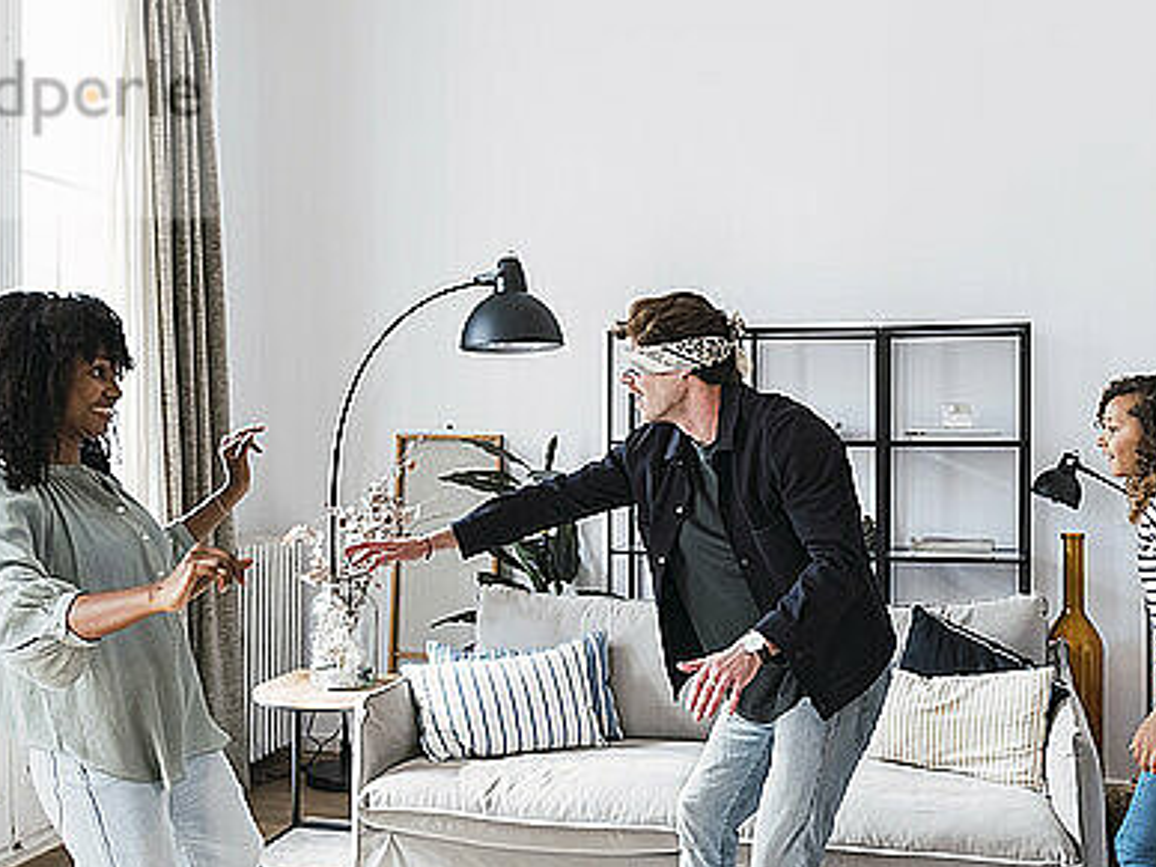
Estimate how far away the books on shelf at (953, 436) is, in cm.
497.7
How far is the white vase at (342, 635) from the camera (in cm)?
416.4
